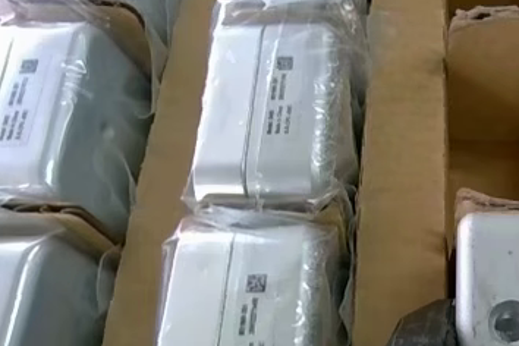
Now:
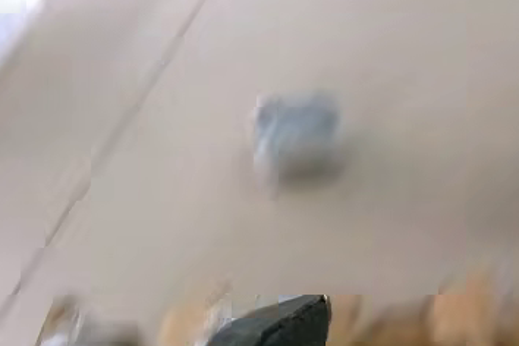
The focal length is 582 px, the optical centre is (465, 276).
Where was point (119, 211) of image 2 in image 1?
out of view
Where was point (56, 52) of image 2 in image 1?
out of view
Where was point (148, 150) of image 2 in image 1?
out of view
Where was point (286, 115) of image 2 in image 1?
out of view
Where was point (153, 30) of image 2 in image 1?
out of view
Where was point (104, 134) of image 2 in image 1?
out of view
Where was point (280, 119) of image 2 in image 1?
out of view
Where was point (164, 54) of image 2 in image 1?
out of view
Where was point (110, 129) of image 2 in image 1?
out of view
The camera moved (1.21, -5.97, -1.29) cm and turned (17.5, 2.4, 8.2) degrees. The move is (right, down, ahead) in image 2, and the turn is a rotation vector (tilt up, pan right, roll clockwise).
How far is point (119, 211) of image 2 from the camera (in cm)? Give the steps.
In image 1: out of view, so can't triangulate
Estimated depth ~ 26.1 cm
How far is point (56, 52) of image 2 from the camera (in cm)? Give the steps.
In image 1: out of view, so can't triangulate
Estimated depth ~ 34.3 cm
